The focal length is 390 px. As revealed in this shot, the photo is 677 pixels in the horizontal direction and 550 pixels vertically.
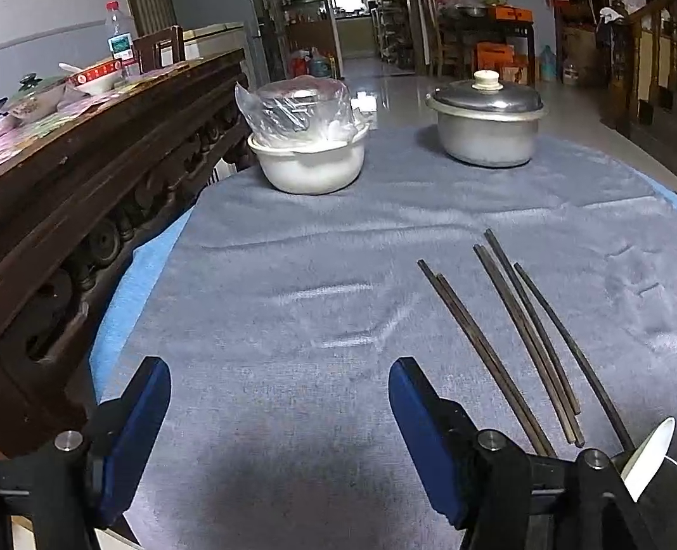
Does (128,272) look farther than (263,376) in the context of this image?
Yes

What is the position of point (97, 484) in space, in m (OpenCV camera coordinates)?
(-0.045, 0.042, 0.057)

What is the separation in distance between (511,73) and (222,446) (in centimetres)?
441.1

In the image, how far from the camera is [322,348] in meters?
0.33

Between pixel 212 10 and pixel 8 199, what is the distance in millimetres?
2829

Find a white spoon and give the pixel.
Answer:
(648, 455)

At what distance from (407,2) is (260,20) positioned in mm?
2277

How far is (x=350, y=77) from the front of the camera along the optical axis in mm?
4161

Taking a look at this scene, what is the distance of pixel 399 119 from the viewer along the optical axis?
2736 millimetres

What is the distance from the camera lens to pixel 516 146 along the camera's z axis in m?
0.54

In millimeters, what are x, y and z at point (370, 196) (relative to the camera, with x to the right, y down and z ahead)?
(46, -108, 531)

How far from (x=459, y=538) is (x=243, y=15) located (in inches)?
119.55

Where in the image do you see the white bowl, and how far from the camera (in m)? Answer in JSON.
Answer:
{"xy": [309, 157], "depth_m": 0.497}

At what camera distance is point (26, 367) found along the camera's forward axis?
26.6 cm

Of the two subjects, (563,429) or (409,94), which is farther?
(409,94)

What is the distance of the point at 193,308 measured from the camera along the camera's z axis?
14.78 inches

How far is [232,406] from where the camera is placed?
0.28 meters

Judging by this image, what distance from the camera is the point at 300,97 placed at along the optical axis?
0.47m

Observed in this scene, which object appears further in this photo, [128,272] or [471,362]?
[128,272]
